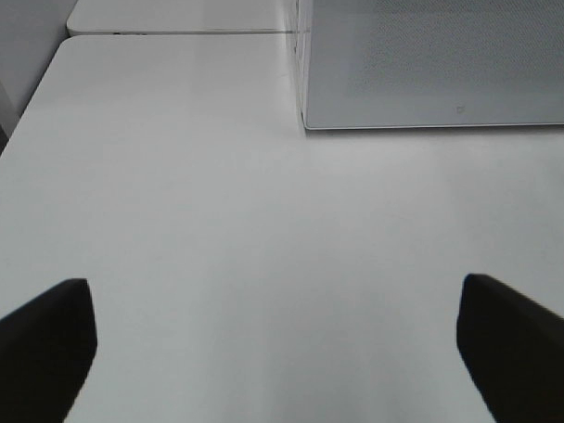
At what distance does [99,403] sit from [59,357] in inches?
10.73

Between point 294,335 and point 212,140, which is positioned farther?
point 212,140

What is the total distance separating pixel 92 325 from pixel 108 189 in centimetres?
38.5

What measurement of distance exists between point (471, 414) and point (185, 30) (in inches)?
24.17

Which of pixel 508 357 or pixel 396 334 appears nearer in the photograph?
pixel 508 357

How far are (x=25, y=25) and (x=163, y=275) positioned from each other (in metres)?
0.42

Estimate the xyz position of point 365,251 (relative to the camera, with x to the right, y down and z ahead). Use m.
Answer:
(0.076, 0.037, 0.421)

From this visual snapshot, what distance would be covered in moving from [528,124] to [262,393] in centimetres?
40.9

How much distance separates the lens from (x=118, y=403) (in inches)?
13.38

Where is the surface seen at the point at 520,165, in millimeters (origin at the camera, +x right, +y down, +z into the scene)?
(252, -49, 487)

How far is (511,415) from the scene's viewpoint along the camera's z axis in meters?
0.10

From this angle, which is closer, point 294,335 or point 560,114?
point 294,335

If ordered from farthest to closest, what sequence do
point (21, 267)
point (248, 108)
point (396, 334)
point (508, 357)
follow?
point (248, 108), point (21, 267), point (396, 334), point (508, 357)

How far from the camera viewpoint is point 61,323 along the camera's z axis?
10.4 centimetres

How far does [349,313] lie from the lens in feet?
1.26

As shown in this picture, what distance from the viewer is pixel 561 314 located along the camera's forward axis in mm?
379

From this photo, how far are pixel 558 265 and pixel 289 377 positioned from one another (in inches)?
10.04

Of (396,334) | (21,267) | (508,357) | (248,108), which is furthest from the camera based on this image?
(248,108)

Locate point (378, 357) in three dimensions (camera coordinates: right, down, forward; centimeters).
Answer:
(7.4, 11.2, 35.9)

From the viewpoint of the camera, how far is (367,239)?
43.0 centimetres

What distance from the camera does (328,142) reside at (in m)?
0.52

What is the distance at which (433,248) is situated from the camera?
0.42 m

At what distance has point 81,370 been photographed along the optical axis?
114 mm
